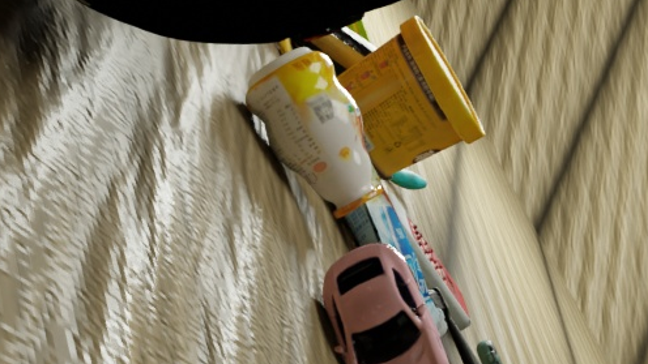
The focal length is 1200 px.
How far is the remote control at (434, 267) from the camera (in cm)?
104.0
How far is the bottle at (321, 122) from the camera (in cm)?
77.6
